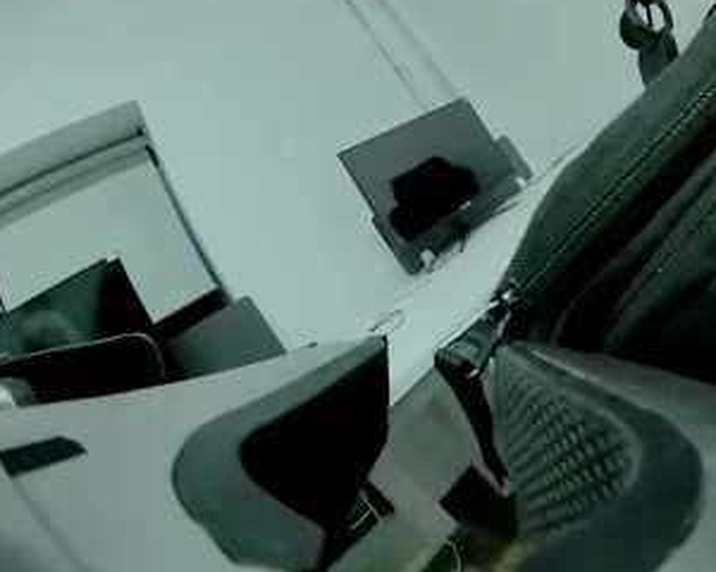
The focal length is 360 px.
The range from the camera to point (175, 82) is 1.219 m.
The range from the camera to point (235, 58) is 1.309 m.
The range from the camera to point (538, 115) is 1.442 m.
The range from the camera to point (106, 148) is 1.271 m.
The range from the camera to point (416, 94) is 1.587 m.
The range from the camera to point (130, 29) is 1.164 m.
